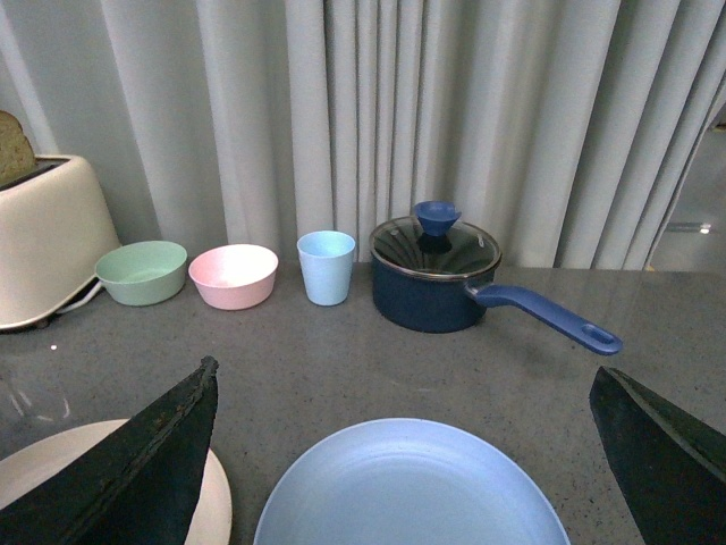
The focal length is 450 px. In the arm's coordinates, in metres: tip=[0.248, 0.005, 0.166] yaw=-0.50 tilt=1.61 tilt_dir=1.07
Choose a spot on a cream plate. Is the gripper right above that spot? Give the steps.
Cream plate: pixel (31, 466)
Where the gripper would land: below the picture
Offset right in the picture ≈ -0.282 m
Offset up in the picture ≈ 0.170 m
Picture right, in the arm's axes = (cos(yaw), sin(yaw)) = (cos(-0.50), sin(-0.50)) = (0.878, -0.479)
Picture up, in the arm's axes = (-sin(yaw), cos(yaw)) = (0.479, 0.878)
Move = offset right · picture right + offset up · picture up = -0.282 · (0.878, -0.479) + 0.170 · (0.479, 0.878) = (-0.166, 0.284) m
Target = tip + move = (0.248, 0.005) + (-0.166, 0.284) = (0.082, 0.289) m
Length of the move = √((-0.166)² + 0.284²) = 0.329 m
Lined up (within 0.02 m)? 0.329 ≥ 0.02, so no
